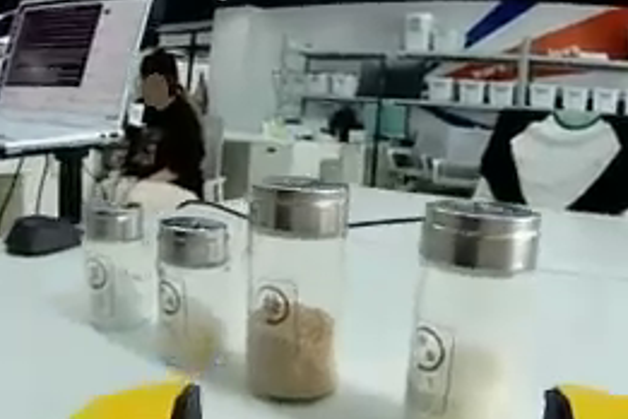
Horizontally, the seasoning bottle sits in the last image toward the left.
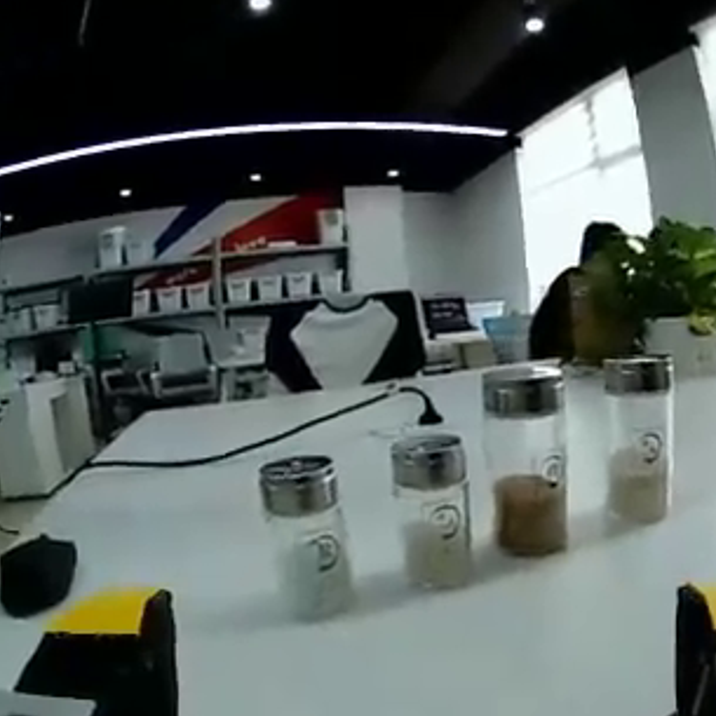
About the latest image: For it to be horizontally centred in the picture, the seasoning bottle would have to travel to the left.
